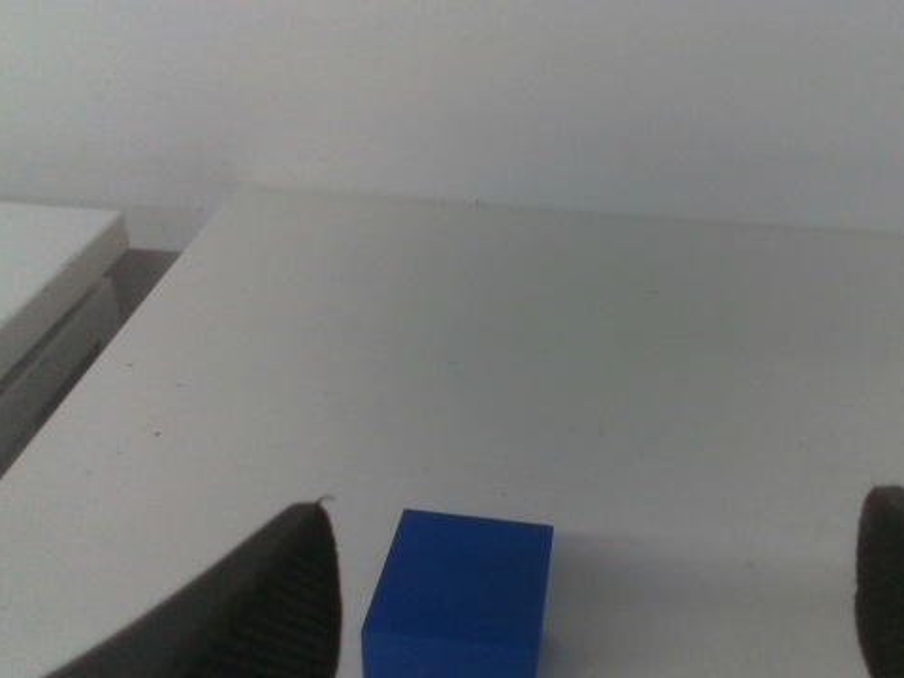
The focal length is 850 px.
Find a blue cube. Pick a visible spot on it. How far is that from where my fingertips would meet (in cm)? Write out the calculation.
Where the fingertips would meet: at (604, 548), depth: about 11.9 cm
Blue cube: at (460, 594), depth: about 25.7 cm
Ahead = object depth - fingertip depth = 25.7 - 11.9 = 13.8 cm
Right of the fingertips: about -3.9 cm
Down from the fingertips: about 4.7 cm
Distance = sqrt(ahead^2 + right^2 + down^2) = sqrt(13.8^2 + (-3.9)^2 + 4.7^2) = 15.1 cm
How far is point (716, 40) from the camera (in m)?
0.559
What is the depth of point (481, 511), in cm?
35.9
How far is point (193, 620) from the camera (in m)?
0.085
